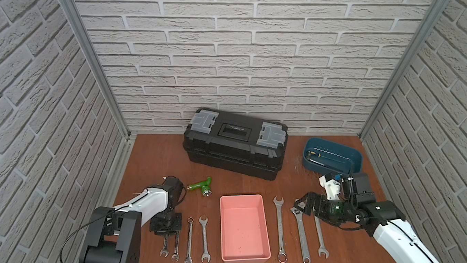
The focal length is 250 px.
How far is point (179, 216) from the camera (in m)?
0.853
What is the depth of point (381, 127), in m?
1.135
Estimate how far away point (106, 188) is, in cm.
108.3
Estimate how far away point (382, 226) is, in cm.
52.6
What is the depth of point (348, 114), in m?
1.182
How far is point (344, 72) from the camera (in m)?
1.014
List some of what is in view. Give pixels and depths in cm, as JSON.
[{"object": "black plastic toolbox", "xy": [214, 139], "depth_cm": 97.2}]
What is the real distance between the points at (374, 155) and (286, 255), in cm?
68.5
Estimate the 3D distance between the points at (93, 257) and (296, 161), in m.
0.879
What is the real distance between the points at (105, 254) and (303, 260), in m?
0.638
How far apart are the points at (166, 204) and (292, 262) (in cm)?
48.0
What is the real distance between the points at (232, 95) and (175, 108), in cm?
27.6
